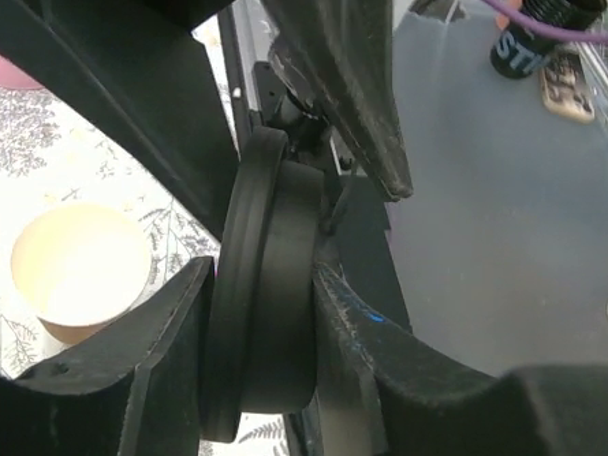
**For this photo, is the spot at pixel [446, 37] or the spot at pixel [582, 432] closer to the camera?**
the spot at pixel [582, 432]

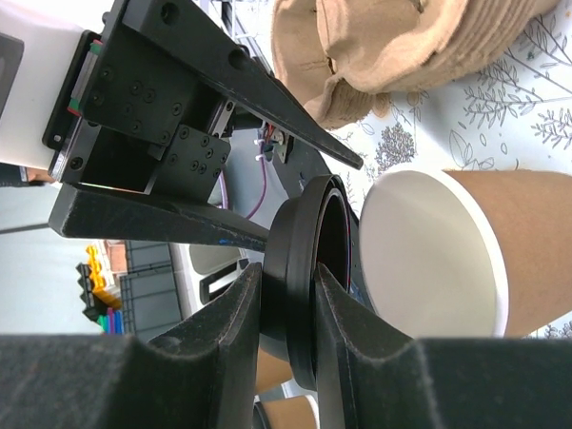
**For this photo, is the spot at pixel [478, 360] or the spot at pixel [122, 164] closer to the camera?**
the spot at pixel [478, 360]

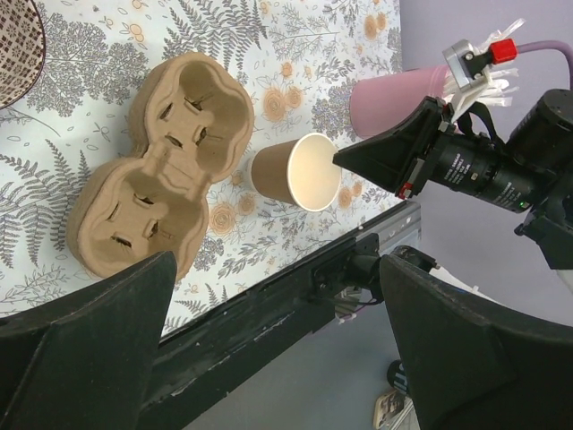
**For this photo, is the spot at pixel [312, 113] or the spot at pixel [259, 41] closer to the camera?**
the spot at pixel [259, 41]

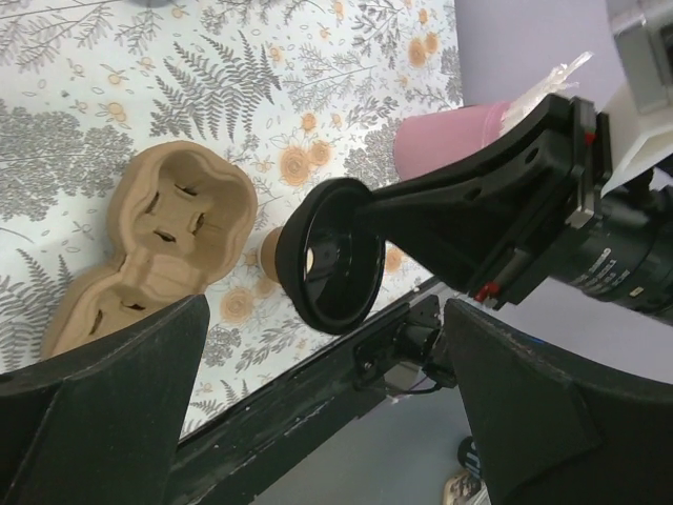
**For this photo, is the spot at pixel [502, 271] or the spot at pixel [68, 470] closer to the camera?**
the spot at pixel [68, 470]

